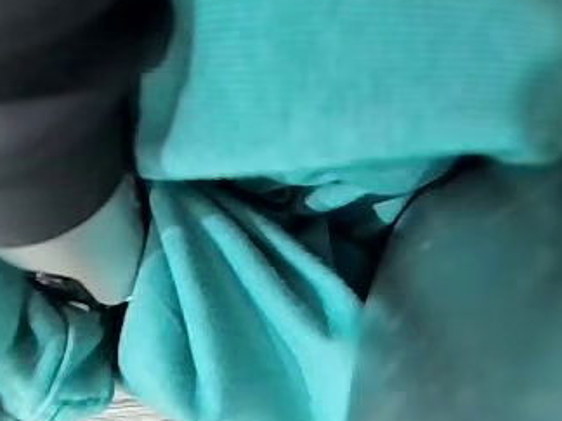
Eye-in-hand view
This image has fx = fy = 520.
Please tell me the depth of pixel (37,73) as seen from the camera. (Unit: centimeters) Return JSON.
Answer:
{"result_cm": 7.3}
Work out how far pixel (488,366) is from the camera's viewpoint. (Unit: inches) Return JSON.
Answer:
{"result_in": 5.6}
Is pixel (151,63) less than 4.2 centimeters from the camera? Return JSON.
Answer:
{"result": false}
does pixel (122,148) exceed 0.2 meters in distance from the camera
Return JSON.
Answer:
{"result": false}
